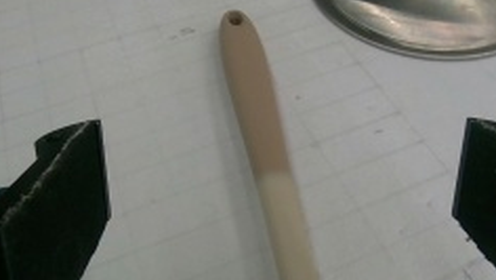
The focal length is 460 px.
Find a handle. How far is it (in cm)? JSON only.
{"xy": [257, 102], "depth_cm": 21.8}
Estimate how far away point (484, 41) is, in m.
0.251
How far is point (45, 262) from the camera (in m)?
0.074
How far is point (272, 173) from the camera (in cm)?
19.6
